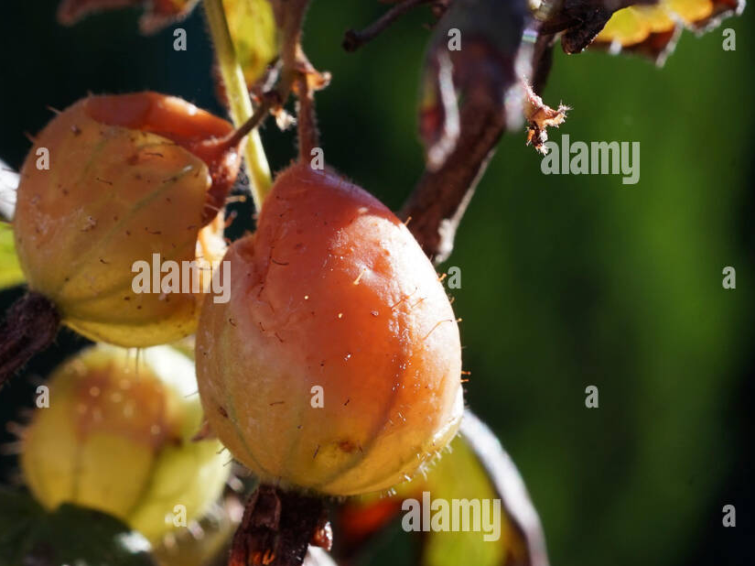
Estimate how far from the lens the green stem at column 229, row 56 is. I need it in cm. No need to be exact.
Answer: 11 centimeters
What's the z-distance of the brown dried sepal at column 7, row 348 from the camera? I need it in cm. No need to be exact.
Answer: 11 centimeters
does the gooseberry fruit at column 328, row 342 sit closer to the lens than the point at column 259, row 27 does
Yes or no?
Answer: Yes
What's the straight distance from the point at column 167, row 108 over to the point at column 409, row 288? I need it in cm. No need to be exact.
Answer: 2 centimeters
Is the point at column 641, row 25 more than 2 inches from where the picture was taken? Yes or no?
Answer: Yes
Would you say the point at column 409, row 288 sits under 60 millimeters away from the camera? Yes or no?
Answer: No
